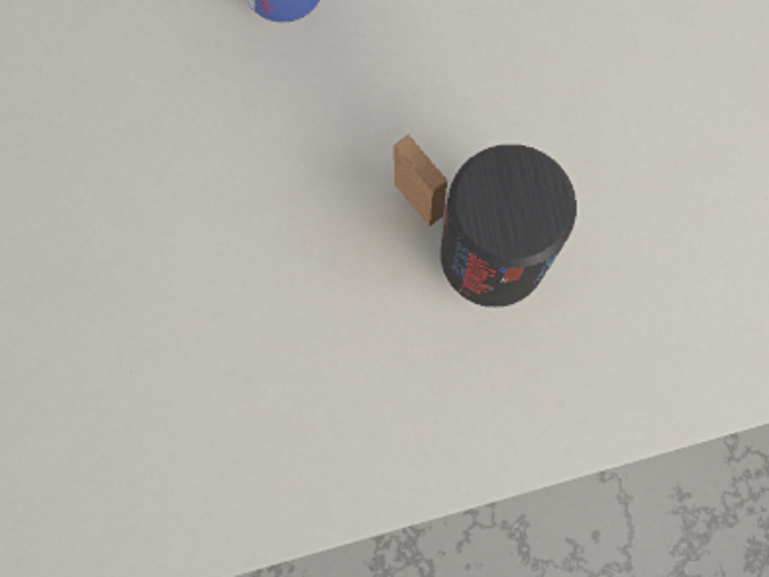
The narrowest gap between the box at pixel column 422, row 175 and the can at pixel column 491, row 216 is 0.7 cm.
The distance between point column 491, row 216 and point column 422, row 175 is 6.5 cm.
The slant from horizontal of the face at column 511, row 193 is 0 degrees.
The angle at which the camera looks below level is 79 degrees.
